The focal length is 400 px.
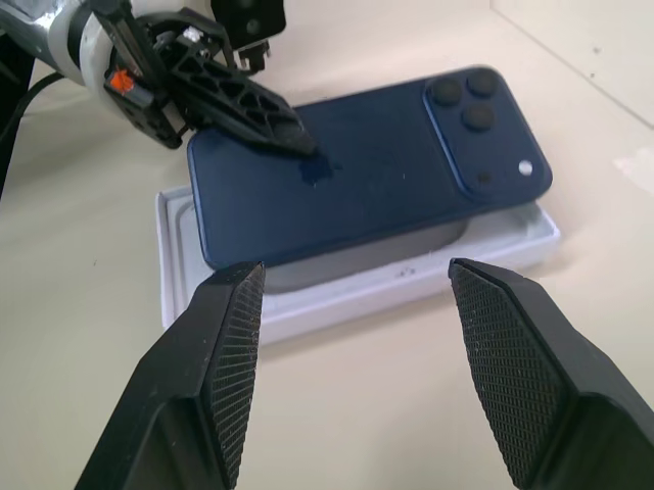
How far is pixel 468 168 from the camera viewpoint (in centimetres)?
18.1

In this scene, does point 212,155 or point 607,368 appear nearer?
point 607,368

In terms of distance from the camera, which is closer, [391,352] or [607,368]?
[607,368]

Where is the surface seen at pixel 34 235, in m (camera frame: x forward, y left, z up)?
(0.234, 0.169, 0.006)

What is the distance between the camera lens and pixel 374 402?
0.525ft

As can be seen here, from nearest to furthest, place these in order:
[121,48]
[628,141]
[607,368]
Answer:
1. [607,368]
2. [121,48]
3. [628,141]

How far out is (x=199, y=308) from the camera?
0.073 m

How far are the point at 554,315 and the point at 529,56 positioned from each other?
0.301 m

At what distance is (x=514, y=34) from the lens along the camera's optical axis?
1.049 ft

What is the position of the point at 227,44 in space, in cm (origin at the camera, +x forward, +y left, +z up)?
(21.0, 4.9, 10.5)

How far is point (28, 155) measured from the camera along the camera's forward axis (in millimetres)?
280

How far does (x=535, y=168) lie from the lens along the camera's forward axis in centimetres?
18.1

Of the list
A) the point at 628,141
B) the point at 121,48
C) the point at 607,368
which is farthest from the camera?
the point at 628,141

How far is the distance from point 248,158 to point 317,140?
0.033 m

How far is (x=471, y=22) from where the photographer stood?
13.20 inches

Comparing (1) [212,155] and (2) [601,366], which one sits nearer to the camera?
(2) [601,366]

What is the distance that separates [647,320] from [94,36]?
0.273 meters

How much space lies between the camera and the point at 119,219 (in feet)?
0.757

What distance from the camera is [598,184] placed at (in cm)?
21.9

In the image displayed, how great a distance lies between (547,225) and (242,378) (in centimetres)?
17.6

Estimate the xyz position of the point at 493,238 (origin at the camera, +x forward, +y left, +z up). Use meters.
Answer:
(0.198, -0.085, 0.003)

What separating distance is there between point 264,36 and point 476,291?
0.201 meters

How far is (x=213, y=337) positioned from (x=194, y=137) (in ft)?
0.471
